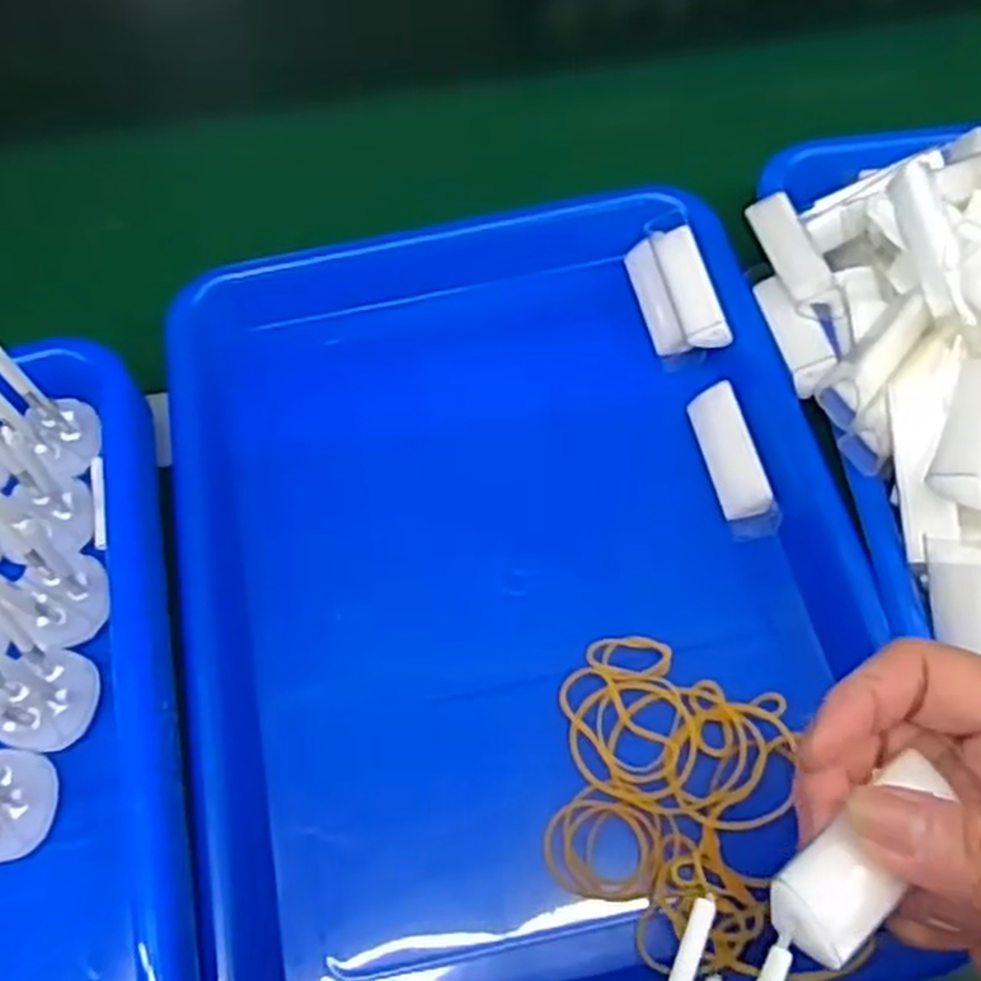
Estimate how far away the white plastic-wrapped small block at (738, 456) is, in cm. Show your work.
Endpoints: (706, 388), (761, 532)
Actual size ≈ 6.3 cm
Size in the image = √((761 − 706)² + (532 − 388)²) = 154 px
Focal length ≈ 940 px
Depth = focal length × actual size / size in the image = 940 × 6.3 / 154 = 38.5 cm
